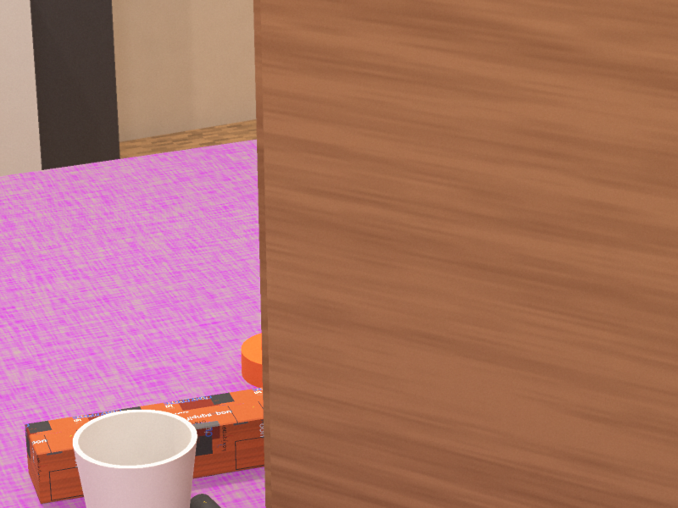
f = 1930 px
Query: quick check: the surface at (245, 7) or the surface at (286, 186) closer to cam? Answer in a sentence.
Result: Of the surface at (245, 7) and the surface at (286, 186), the one in front from the camera's view is the surface at (286, 186).
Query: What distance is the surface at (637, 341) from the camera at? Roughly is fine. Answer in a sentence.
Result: The depth of the surface at (637, 341) is 37 inches.
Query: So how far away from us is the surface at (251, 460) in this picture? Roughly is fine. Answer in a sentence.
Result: The distance from the camera to the surface at (251, 460) is 49 inches.
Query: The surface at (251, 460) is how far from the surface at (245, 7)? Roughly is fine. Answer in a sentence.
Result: Going straight from the surface at (245, 7) to the surface at (251, 460) covers 133 inches.
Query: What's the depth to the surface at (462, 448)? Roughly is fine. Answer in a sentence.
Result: The camera is separated from the surface at (462, 448) by 40 inches.
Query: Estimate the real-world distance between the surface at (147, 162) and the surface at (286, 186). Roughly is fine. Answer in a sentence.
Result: A string stretched from the surface at (147, 162) to the surface at (286, 186) would measure 30 inches.
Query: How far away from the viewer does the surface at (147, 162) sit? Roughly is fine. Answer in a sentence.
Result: The camera depth at the surface at (147, 162) is 70 inches.
